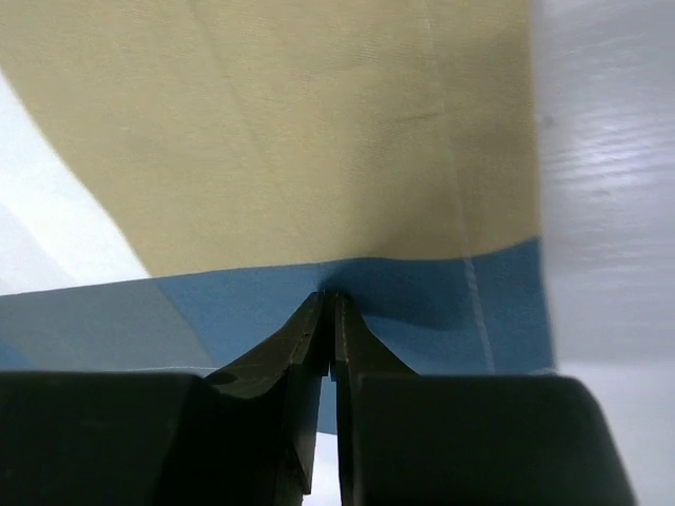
How much more distant from the viewpoint is the point at (204,278) than the point at (272,44) (centimeters)? 5.8 cm
Quick check: how far is the point at (566,175) from the placemat at (265,138) (centimeters)? 7.9 cm
Is it the point at (639,394) or the placemat at (265,138) that's farther from the camera? The point at (639,394)
Which object, the point at (566,175) or the point at (286,468), has more distance to the camera? The point at (566,175)
Find the depth of the point at (249,330). Use centimeters. 17.0 cm
How far does the point at (235,130) lie from the point of view of this shot (centimeters)? 11.5 cm
